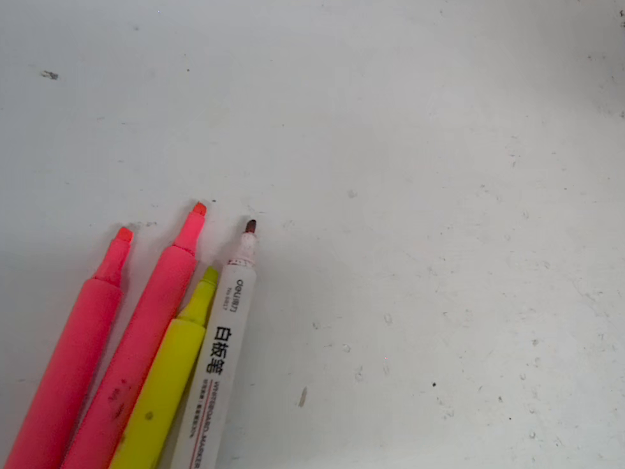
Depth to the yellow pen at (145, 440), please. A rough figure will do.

It's 17 centimeters away.

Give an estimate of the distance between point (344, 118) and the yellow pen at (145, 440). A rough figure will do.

Around 19 centimeters, point to point.

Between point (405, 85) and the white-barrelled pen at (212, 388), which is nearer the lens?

The closer one is the white-barrelled pen at (212, 388).

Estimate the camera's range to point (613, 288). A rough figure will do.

Around 26 centimeters.

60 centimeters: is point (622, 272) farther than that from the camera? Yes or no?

no

